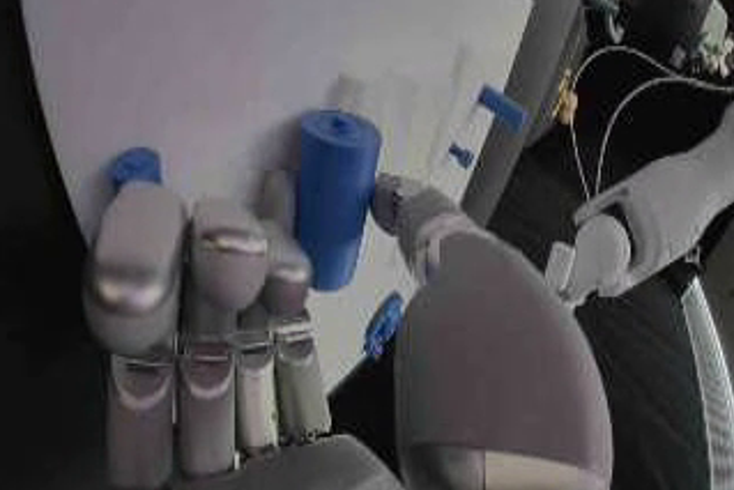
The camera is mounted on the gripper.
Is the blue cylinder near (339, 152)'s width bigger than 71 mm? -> no
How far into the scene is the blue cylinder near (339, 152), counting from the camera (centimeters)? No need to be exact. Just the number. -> 11
